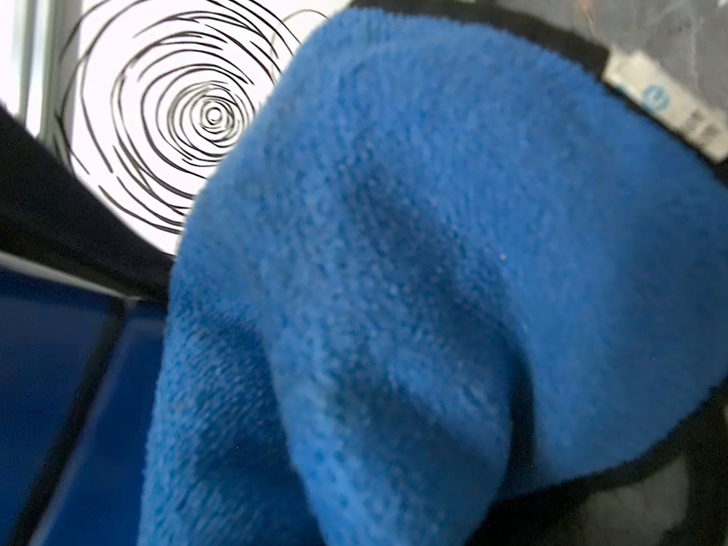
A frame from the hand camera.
pixel (x=462, y=30)–pixel (x=464, y=517) distance (cm) ... 6.8
which nearer pixel (x=176, y=158) vs pixel (x=462, y=30) ... pixel (x=462, y=30)
farther item, pixel (x=76, y=69) vs pixel (x=464, y=517) ... pixel (x=76, y=69)
pixel (x=435, y=168) observed depth (cm) ... 6.1
distance pixel (x=76, y=69) to pixel (x=435, y=168) (cm) ... 62.3
viewer distance to pixel (x=383, y=87) (cm) ... 6.1
depth to pixel (x=488, y=47) (cm) ... 6.0
real distance pixel (x=176, y=158) to pixel (x=488, y=47) (cm) ... 58.3
